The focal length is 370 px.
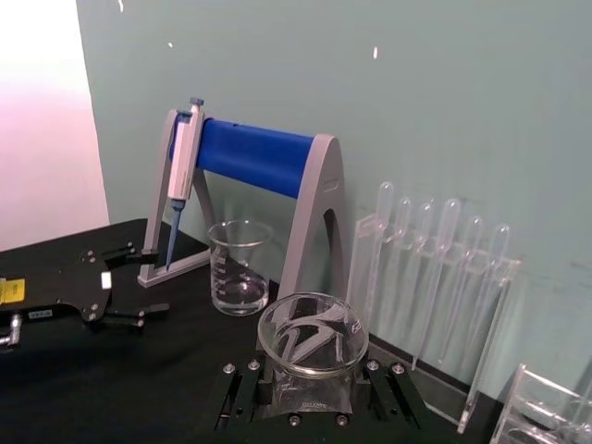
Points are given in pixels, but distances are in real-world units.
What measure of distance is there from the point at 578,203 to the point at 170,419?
17.14 inches

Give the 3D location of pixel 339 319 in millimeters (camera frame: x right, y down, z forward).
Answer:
(20, 43, 160)

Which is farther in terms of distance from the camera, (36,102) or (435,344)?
(36,102)

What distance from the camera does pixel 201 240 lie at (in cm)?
75.6

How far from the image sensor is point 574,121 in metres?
0.30

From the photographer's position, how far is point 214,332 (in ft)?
1.61

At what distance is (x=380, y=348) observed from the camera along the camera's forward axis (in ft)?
1.53

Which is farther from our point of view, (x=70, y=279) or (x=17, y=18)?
(x=17, y=18)

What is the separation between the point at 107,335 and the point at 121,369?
7.0cm

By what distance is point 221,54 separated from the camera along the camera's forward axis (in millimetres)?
579

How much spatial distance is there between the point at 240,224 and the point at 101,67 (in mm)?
619

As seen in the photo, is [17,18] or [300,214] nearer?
[300,214]

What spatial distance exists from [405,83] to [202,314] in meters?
0.40

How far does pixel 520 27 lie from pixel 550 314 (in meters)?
0.27

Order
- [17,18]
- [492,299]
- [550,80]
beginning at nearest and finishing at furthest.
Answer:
[550,80], [492,299], [17,18]

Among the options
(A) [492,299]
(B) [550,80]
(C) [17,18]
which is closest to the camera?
(B) [550,80]

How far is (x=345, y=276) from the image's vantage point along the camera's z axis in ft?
1.60

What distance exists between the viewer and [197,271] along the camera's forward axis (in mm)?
638

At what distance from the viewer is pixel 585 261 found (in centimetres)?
32.4

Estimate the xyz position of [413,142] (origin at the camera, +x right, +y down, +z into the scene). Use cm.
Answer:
(13.3, -8.8, 40.5)

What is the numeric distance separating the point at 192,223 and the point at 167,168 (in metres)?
0.23

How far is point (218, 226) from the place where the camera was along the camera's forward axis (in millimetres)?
550

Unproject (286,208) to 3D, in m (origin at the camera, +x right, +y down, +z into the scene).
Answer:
(-0.012, -0.021, 0.571)
